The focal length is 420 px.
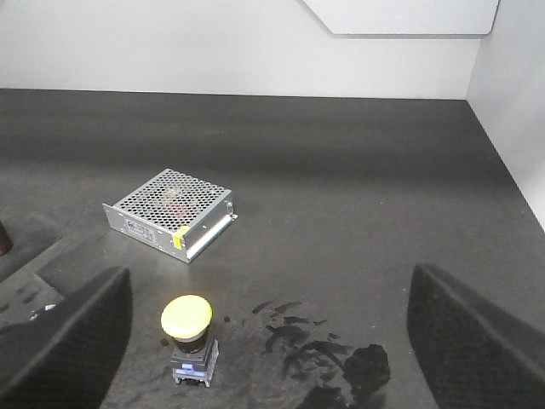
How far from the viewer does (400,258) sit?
478 mm

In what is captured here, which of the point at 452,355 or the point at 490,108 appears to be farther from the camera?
the point at 490,108

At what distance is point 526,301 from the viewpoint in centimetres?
42.5

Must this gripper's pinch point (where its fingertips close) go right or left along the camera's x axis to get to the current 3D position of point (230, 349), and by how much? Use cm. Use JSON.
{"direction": "left", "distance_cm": 3.8}

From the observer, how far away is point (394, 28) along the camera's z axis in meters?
0.737

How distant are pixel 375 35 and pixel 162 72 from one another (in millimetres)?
426

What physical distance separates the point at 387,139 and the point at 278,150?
184 mm

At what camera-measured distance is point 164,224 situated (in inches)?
18.93

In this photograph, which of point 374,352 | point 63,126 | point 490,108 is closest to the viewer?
point 374,352

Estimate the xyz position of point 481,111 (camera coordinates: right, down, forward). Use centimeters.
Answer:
(36.4, -13.9, 73.8)

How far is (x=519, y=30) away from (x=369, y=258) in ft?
1.361

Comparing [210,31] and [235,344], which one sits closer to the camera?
[235,344]

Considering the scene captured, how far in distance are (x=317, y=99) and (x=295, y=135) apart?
15.6 centimetres

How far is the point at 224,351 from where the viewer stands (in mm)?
391

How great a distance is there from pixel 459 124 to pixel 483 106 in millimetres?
50

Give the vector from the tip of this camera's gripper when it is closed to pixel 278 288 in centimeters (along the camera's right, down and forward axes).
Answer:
(0.7, 7.3, 32.8)

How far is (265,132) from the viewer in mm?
736

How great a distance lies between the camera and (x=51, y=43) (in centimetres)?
86.1

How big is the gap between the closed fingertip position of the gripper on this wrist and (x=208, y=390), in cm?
28.3

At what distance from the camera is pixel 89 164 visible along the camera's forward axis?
667mm

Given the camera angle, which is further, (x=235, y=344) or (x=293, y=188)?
(x=293, y=188)

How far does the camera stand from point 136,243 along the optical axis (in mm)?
512

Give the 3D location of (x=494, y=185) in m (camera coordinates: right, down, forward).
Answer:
(0.307, -0.009, 0.587)

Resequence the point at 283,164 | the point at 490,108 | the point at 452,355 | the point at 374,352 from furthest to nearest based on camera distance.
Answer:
the point at 490,108, the point at 283,164, the point at 374,352, the point at 452,355

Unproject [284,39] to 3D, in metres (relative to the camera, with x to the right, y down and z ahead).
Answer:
(0.025, -0.285, 0.796)

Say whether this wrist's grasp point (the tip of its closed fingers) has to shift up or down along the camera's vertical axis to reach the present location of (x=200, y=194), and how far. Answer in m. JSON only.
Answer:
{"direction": "up", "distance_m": 0.026}

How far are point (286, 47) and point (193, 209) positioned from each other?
439 mm
